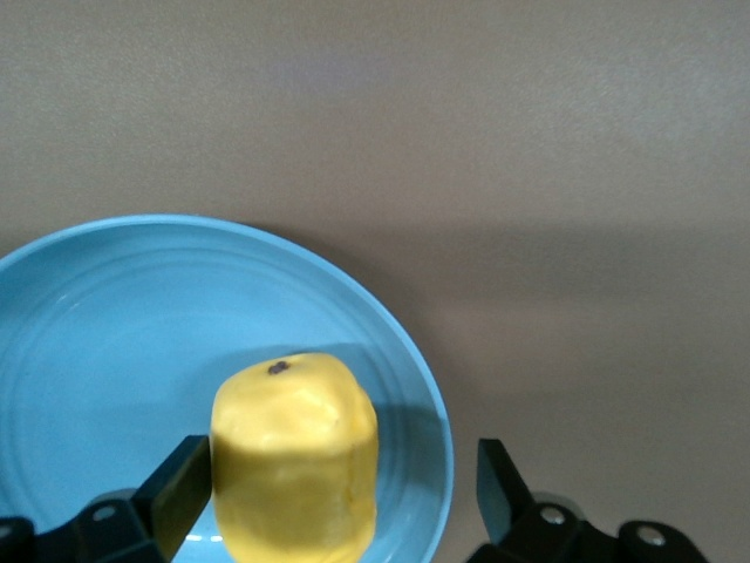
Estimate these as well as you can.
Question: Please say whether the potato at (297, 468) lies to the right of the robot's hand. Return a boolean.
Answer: False

